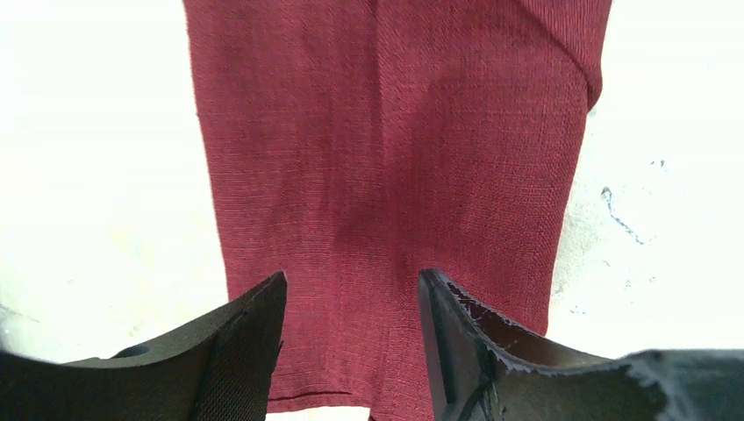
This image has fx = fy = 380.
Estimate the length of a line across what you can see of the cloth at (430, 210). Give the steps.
True size ≈ 16.3 cm
Endpoints: (216, 210), (563, 210)
Apparent size = 563 - 216 = 347 px
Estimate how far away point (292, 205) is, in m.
0.183
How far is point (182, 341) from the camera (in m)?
0.078
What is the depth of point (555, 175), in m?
0.145
